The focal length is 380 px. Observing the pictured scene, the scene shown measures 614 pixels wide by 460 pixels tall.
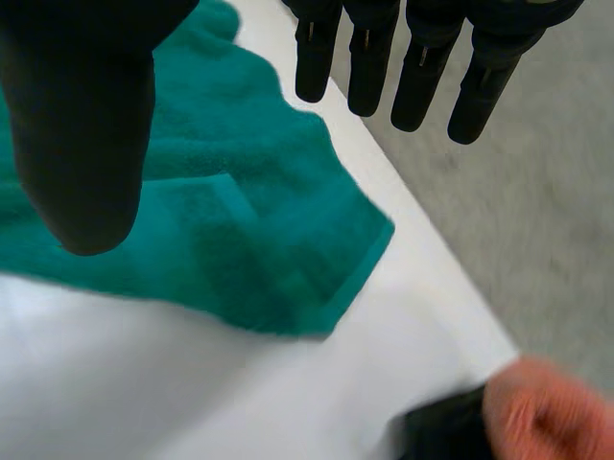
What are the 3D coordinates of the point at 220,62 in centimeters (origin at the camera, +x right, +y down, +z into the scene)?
(-9.2, -18.1, 41.4)

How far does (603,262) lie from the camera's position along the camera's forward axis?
0.473m

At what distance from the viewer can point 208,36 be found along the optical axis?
42.2 centimetres

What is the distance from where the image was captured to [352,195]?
0.430m

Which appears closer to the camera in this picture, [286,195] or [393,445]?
[393,445]

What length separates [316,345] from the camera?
0.917 feet

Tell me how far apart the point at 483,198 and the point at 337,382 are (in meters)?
0.397

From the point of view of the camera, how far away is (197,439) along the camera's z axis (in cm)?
19.1

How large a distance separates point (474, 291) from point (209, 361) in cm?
45.9

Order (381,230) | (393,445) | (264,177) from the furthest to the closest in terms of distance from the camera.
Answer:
(381,230), (264,177), (393,445)

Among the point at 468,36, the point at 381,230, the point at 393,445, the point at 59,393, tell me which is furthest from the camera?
the point at 468,36

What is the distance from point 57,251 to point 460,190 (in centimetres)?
52.6

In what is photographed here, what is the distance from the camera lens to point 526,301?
53.2cm

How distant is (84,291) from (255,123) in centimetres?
25.2

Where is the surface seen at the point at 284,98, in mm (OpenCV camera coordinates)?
(-25, -164, 482)

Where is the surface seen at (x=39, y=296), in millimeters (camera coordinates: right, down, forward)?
(-127, 34, 180)

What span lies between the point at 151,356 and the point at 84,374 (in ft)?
0.105

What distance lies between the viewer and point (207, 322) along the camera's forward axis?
0.232 meters

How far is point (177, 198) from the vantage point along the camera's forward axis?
269 mm

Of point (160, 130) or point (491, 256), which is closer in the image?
point (160, 130)

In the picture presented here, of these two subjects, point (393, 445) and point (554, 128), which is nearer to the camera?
point (393, 445)

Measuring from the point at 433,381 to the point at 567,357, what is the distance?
28.6cm

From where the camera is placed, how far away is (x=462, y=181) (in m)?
0.565
